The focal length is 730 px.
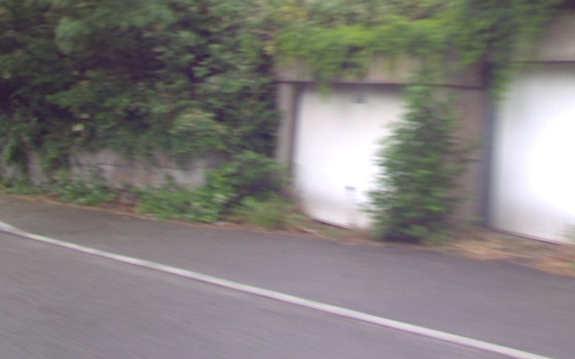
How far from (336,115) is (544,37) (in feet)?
11.9

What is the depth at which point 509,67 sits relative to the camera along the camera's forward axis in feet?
28.9

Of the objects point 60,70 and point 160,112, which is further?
point 60,70

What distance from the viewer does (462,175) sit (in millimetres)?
9229

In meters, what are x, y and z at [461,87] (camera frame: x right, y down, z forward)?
(2.19, -1.12, 9.03)

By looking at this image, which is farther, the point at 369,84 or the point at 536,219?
the point at 369,84

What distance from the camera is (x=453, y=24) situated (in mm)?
8811

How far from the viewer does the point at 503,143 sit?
9072mm

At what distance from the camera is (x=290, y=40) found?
36.1 feet

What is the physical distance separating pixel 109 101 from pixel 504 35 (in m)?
7.02

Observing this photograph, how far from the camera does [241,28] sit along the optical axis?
11.8m

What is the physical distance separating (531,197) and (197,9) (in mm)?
6323

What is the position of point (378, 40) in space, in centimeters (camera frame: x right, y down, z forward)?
(121, -180, 960)

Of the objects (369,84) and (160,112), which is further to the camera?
(160,112)

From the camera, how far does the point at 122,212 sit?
12.0 meters

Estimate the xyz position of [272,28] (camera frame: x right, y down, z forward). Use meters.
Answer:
(-0.24, -2.43, 12.04)

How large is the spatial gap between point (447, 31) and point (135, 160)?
6.15 meters

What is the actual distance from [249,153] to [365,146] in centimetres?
189

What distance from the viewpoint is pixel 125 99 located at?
12.6 meters

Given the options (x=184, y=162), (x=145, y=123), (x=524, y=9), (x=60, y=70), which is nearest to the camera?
(x=524, y=9)

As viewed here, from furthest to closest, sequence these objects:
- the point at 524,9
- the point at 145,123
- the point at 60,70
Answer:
the point at 60,70, the point at 145,123, the point at 524,9

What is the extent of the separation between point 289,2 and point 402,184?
12.3 feet

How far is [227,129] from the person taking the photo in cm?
1172
